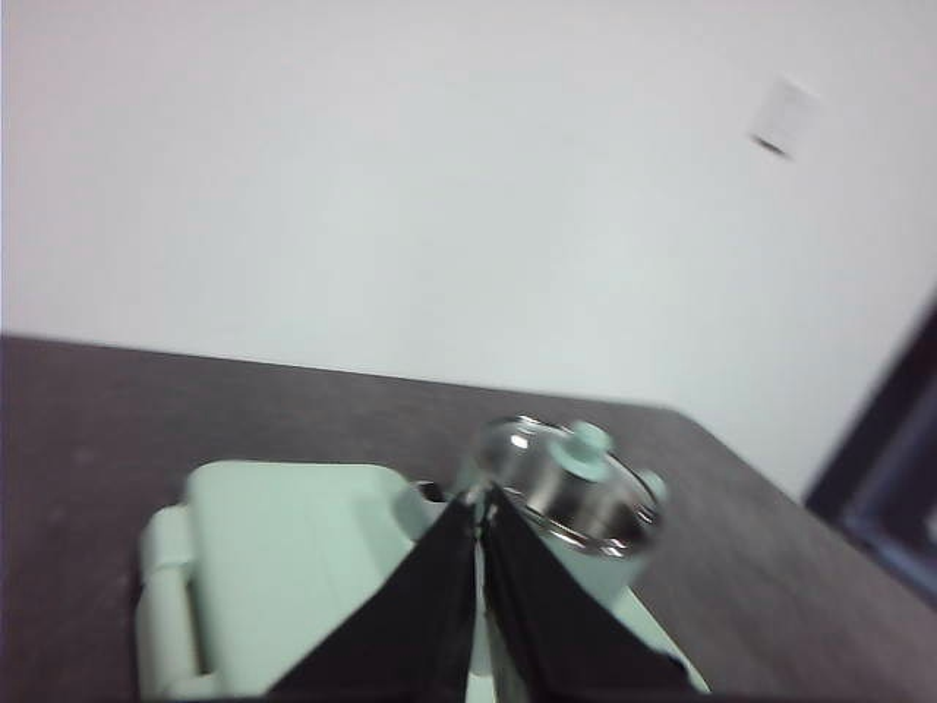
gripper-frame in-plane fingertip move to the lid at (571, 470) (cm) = right: 7; down: 18
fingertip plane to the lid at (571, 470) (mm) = 325
